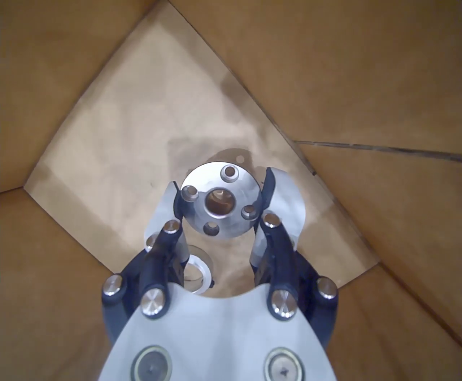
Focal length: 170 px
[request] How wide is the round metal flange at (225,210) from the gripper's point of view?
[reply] 2.0 inches
